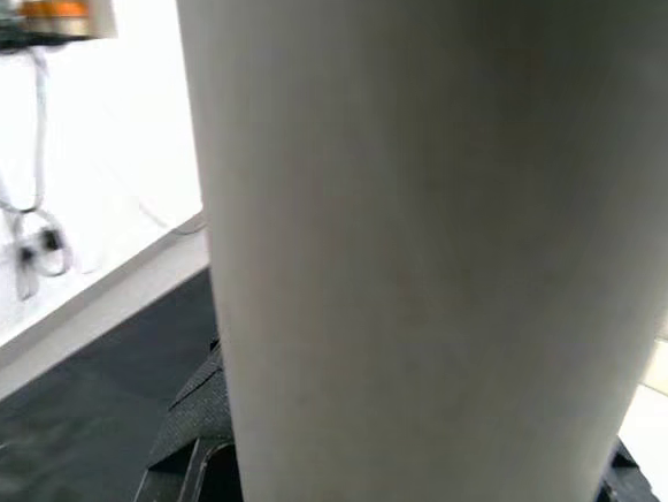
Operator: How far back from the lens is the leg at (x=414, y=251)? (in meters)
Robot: 0.045
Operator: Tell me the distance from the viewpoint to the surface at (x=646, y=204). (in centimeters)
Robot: 4.4
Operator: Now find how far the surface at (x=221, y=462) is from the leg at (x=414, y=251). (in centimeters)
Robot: 4.3
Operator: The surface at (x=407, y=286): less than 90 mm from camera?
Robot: Yes.
